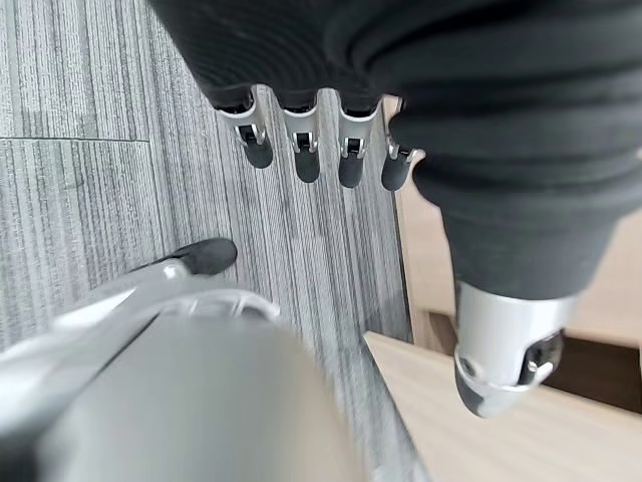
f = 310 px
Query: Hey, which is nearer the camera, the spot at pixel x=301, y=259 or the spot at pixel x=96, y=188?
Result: The spot at pixel x=96, y=188.
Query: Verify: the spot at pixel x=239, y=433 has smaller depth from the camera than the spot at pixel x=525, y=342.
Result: No.
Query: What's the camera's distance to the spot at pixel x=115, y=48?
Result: 0.520 m.
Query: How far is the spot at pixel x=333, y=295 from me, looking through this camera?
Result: 0.674 m.
